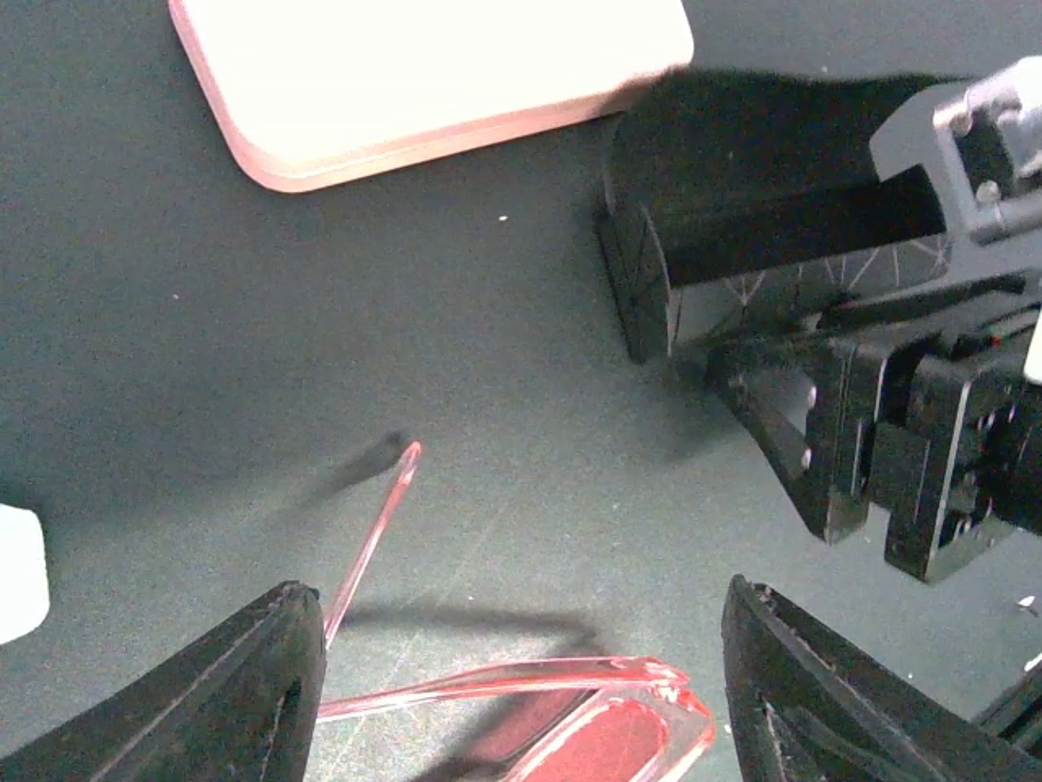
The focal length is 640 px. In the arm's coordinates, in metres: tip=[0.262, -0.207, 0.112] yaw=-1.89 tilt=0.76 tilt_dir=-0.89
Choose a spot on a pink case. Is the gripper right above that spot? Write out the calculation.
Pink case: pixel (328, 90)
Where the gripper would land: (369, 561)
Error right in the image ≈ -0.025 m
Error up in the image ≈ 0.123 m
Image right, in the arm's axes = (cos(yaw), sin(yaw)) = (cos(-1.89), sin(-1.89)) = (-0.314, -0.949)
Image up, in the arm's axes = (-sin(yaw), cos(yaw)) = (0.949, -0.314)
Move = error right * image right + error up * image up = -0.025 * (-0.314, -0.949) + 0.123 * (0.949, -0.314) = (0.125, -0.015) m
Target = tip + move = (0.262, -0.207) + (0.125, -0.015) = (0.387, -0.222) m
Distance to move = sqrt(0.125^2 + (-0.015)^2) = 0.126 m
Lined up (within 0.02 m)? 0.126 >= 0.02, so no
